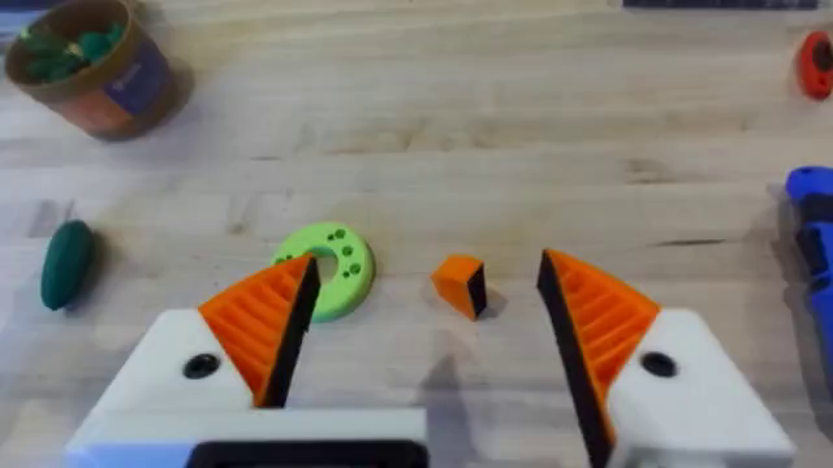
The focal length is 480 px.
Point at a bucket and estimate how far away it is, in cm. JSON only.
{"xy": [90, 72], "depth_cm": 45.9}
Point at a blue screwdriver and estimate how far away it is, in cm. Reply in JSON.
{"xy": [812, 234], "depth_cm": 34.9}
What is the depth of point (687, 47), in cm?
48.2
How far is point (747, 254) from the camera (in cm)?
37.5
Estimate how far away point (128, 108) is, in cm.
51.0
